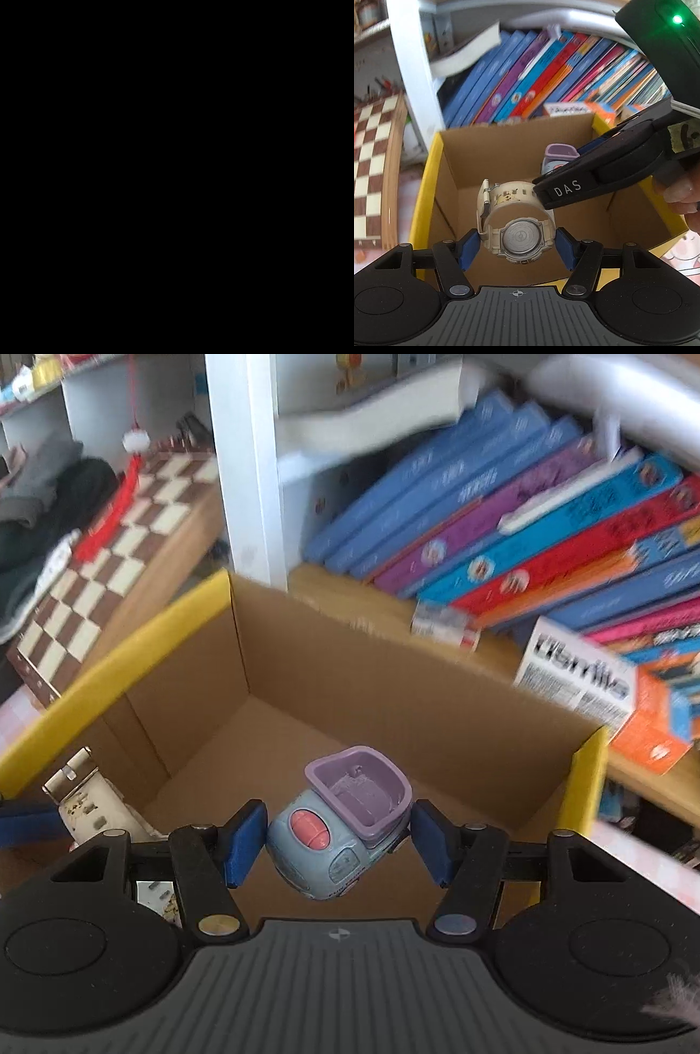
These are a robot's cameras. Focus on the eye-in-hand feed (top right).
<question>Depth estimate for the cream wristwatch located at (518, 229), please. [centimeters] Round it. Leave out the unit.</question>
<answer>13</answer>
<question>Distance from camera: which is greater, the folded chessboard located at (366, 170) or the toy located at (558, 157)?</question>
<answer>folded chessboard</answer>
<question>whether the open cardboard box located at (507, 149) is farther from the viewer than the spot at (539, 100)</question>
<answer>no</answer>
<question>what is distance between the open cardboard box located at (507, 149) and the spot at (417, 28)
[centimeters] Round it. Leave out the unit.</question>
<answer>23</answer>
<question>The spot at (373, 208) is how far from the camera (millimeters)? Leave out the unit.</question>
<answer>213</answer>
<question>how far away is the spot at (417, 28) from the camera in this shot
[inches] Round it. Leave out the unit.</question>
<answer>7</answer>
